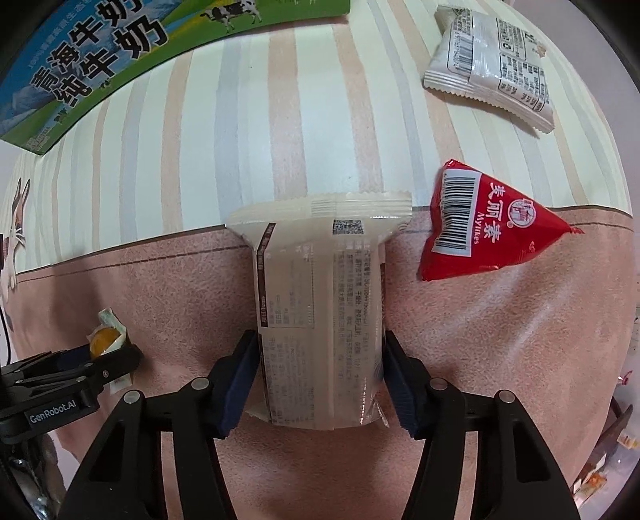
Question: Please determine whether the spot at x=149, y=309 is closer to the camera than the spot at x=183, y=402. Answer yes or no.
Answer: no

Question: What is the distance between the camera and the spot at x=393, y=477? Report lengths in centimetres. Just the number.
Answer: 11.9

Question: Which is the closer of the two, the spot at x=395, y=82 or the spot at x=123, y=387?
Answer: spot at x=395, y=82

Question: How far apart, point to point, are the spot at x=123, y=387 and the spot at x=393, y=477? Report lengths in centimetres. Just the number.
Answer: 18.9

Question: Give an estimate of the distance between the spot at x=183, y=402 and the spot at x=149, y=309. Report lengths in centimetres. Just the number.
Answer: 7.5

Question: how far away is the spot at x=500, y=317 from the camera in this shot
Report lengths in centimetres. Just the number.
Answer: 10.1

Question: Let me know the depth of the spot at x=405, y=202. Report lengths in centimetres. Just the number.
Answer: 9.1

